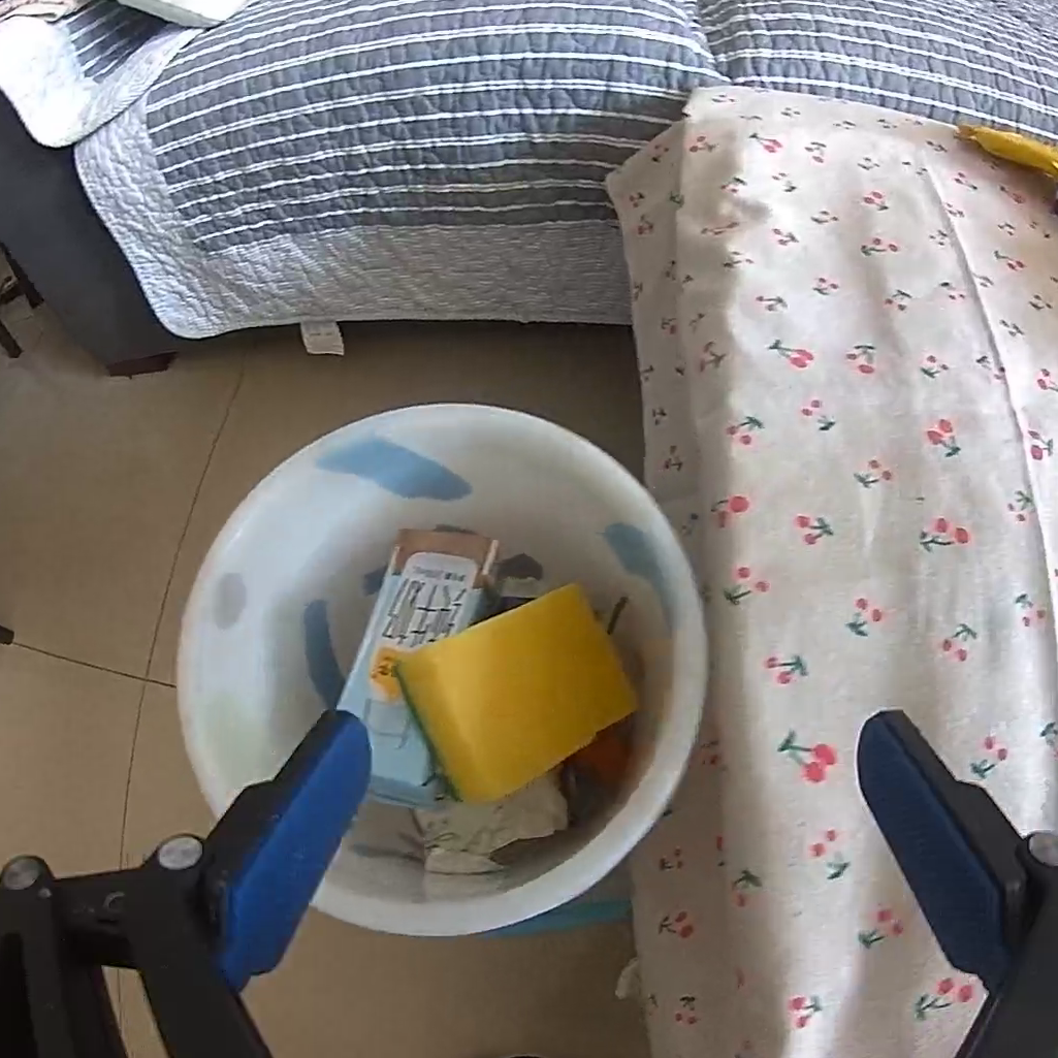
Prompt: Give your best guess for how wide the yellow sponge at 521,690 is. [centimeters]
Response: Best guess: 5.9 centimeters.

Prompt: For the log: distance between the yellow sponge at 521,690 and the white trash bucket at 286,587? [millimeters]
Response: approx 113 millimeters

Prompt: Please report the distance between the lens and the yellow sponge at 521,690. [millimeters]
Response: 225 millimeters, roughly.

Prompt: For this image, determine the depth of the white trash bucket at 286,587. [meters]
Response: The white trash bucket at 286,587 sits about 0.245 meters away.

